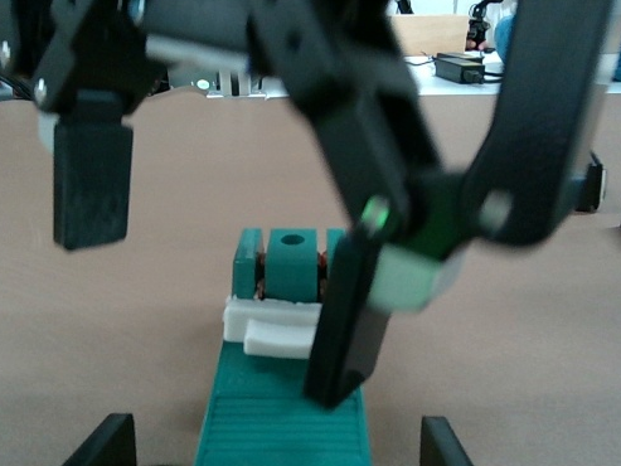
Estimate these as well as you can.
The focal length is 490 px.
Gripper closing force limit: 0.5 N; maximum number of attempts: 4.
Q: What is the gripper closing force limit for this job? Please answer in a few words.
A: 0.5 N
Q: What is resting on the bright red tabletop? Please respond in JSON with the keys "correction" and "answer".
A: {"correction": "The tabletop is brown or tan, not bright red.", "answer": "A green device with a white part"}
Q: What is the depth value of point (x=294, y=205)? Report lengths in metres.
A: 0.339
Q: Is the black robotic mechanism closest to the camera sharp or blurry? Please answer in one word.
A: Blurry
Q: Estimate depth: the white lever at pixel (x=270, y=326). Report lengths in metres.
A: 0.136
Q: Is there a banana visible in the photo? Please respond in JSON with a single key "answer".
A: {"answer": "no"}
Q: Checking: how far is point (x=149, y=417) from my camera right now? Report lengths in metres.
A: 0.167
